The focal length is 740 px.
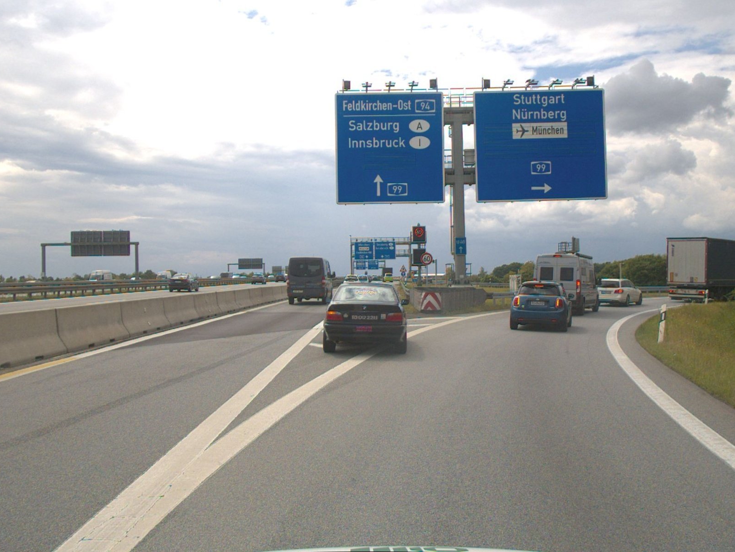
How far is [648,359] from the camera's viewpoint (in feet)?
48.3

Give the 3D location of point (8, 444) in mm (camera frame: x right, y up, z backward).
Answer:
(-3217, -1437, -6661)

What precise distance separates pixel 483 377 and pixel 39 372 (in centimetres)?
691

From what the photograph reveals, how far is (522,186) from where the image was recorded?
1555 inches

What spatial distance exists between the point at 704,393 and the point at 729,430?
2.62 metres

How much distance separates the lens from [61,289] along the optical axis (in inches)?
1798

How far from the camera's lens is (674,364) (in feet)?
44.1

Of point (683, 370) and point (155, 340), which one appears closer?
point (683, 370)

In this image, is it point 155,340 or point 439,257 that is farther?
point 439,257

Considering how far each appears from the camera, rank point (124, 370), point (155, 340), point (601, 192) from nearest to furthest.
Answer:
point (124, 370) → point (155, 340) → point (601, 192)

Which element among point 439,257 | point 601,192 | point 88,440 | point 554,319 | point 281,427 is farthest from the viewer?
point 439,257

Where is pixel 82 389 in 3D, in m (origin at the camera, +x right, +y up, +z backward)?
(-3.77, -1.43, -9.84)

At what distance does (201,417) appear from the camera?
7995mm

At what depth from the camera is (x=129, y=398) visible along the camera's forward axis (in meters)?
9.22

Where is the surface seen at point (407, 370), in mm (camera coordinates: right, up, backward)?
(658, -1477, -12230)

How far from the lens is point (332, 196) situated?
3951 centimetres

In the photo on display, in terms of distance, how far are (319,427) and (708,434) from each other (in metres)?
3.92

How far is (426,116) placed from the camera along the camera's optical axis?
39.4 metres

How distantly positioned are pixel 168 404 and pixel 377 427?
9.10 feet

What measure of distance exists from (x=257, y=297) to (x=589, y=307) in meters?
15.9

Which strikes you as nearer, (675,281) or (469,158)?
(469,158)

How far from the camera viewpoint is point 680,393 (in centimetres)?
1020

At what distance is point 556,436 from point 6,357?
8.97m
